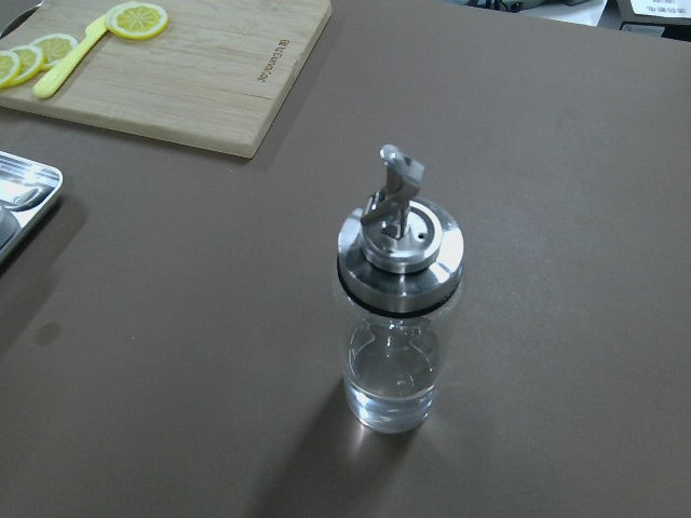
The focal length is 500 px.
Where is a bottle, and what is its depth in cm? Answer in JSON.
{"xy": [400, 267], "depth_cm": 18.8}
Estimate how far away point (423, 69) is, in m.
0.515
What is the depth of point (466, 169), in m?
0.439
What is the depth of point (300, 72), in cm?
51.7
